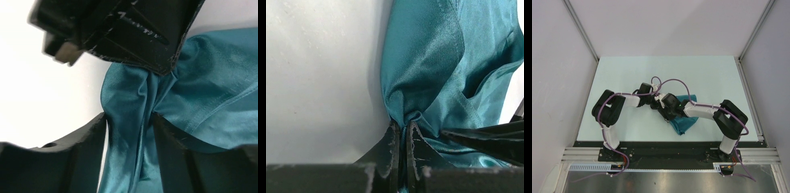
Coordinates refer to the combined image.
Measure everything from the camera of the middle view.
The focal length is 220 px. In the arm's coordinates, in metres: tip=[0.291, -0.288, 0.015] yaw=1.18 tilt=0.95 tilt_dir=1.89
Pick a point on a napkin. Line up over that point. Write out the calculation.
Napkin: pixel (449, 48)
Spot straight below the gripper: (392, 121)
Gap right in the picture ≈ 0.040 m
Gap up in the picture ≈ 0.050 m
Picture right, in the arm's axes = (cos(yaw), sin(yaw)) = (cos(1.18), sin(1.18)) = (0.381, 0.925)
Picture up, in the arm's axes = (-sin(yaw), cos(yaw)) = (-0.925, 0.381)
Move = gap right * picture right + gap up * picture up = 0.040 * (0.381, 0.925) + 0.050 * (-0.925, 0.381) = (-0.031, 0.056) m
Goal = tip + move = (0.291, -0.288) + (-0.031, 0.056) = (0.260, -0.232) m
Distance to move = sqrt((-0.031)^2 + 0.056^2) = 0.064 m
Lined up before moving (within 0.02 m)? 0.064 >= 0.02, so no
